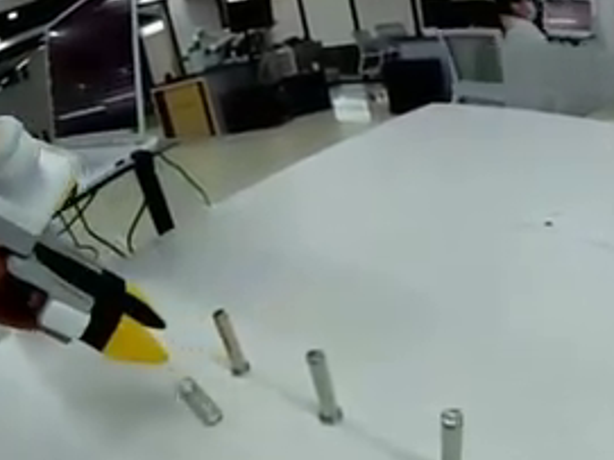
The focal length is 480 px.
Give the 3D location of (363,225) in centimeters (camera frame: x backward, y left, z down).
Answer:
(-58.9, -6.9, -0.7)

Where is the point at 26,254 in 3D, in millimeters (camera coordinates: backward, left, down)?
(-270, 178, 7)

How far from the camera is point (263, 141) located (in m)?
4.55

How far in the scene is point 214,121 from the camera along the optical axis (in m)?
5.14

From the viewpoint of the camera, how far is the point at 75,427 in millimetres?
351

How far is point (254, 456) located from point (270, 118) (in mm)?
5172

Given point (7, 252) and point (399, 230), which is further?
point (399, 230)

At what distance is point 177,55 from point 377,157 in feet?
18.26

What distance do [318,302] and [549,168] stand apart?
1.524 ft

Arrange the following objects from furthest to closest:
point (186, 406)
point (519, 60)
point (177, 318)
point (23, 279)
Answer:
point (519, 60)
point (177, 318)
point (186, 406)
point (23, 279)

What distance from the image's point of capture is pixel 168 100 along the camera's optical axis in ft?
17.09

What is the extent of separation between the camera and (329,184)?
0.75 meters

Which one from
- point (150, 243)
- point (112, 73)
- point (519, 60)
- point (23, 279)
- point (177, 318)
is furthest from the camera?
point (519, 60)

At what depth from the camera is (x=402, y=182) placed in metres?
0.70

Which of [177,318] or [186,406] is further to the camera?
[177,318]

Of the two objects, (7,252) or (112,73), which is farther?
(112,73)

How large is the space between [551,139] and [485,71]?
166.0 cm

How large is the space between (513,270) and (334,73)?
17.812 feet

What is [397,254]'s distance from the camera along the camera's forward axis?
0.51 metres

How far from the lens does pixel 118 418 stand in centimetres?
35.2

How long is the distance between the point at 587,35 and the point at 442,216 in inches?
118.53

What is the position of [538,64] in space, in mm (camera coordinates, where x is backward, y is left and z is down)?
(-1171, -621, -491)

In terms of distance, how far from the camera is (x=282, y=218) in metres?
0.66
